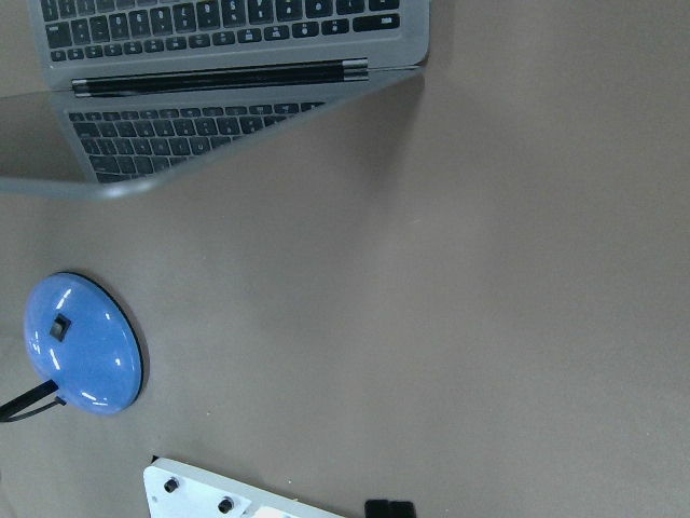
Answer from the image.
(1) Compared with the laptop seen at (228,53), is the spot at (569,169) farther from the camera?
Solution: No.
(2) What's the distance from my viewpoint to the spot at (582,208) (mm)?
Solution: About 254mm.
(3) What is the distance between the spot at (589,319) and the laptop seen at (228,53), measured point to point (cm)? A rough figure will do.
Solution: About 26cm.
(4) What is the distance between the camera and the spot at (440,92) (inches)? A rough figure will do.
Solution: About 10in.
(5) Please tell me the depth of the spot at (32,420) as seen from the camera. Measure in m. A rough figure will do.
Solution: About 0.55m.
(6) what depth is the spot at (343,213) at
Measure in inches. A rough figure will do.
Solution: About 12in.
